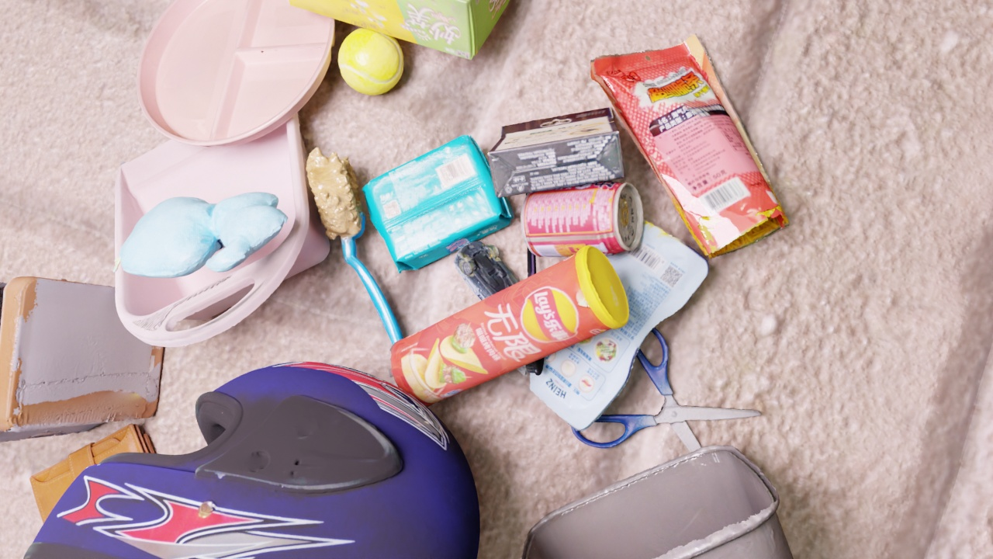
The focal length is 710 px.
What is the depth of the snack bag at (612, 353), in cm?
65.1
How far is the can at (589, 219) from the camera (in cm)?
64.4
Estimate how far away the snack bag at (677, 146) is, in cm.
64.5
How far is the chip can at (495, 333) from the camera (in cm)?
61.9
